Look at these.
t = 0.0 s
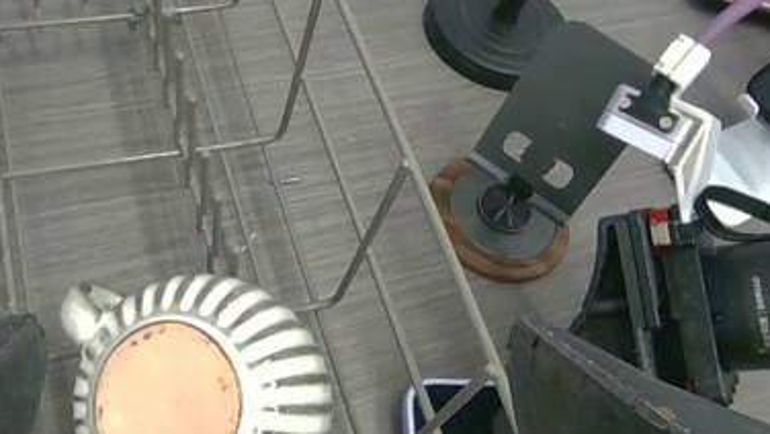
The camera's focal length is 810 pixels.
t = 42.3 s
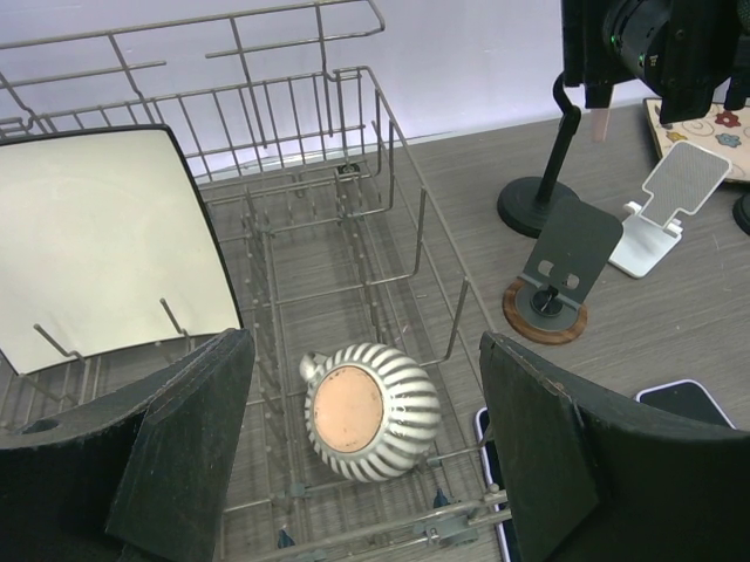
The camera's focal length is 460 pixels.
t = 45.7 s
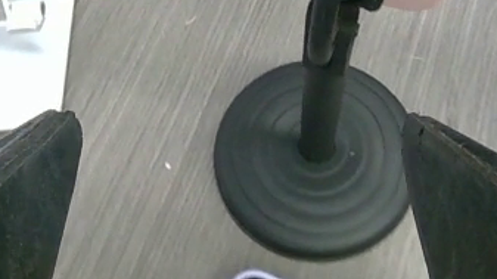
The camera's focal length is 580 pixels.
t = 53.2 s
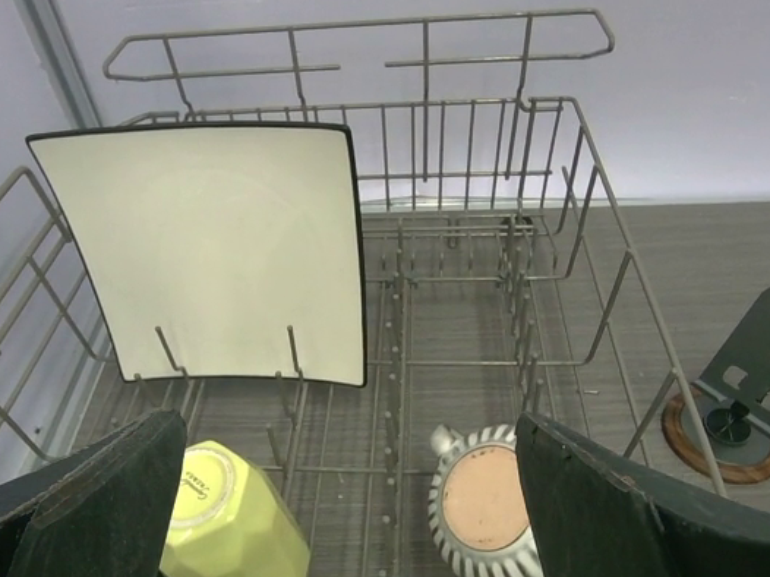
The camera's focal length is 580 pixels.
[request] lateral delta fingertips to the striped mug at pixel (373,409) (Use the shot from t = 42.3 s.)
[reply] 0.2 cm right
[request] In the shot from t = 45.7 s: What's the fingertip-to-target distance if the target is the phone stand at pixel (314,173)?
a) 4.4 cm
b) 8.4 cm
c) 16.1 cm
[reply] c)
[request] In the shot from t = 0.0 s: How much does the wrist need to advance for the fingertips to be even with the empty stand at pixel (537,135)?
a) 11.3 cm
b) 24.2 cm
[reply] b)
